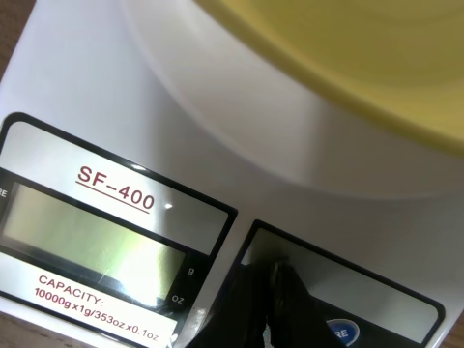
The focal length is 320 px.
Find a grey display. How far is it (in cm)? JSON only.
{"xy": [95, 227], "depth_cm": 9.0}
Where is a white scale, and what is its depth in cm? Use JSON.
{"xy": [75, 97], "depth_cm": 8.4}
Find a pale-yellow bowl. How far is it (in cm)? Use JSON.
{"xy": [393, 68], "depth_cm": 8.6}
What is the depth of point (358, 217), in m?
0.092
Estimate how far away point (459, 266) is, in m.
0.096
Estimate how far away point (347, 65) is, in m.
0.086
